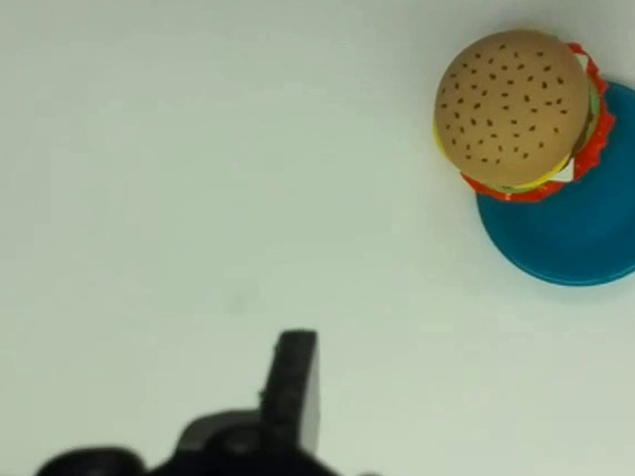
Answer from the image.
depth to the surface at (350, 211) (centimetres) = 44.8
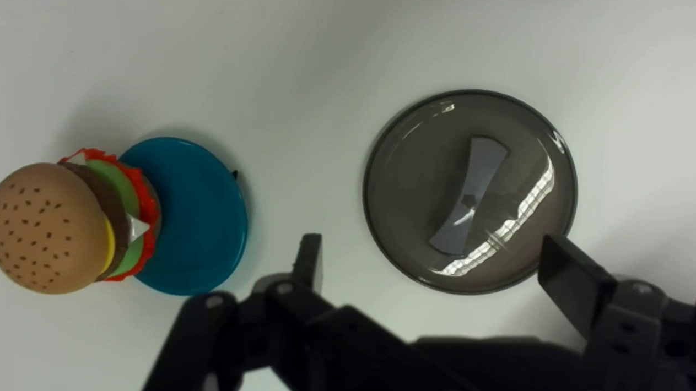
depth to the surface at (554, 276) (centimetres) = 14.8
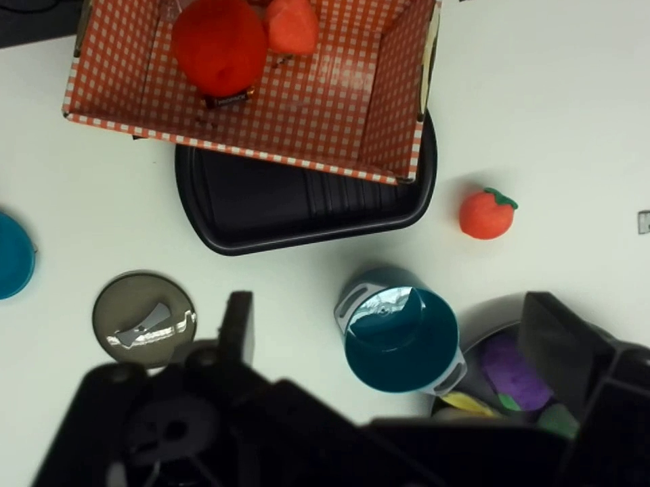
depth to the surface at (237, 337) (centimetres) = 12.6
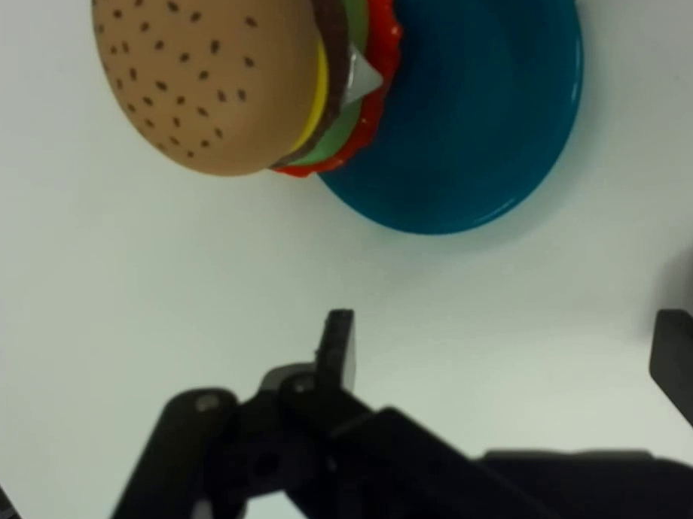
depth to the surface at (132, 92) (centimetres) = 14.1
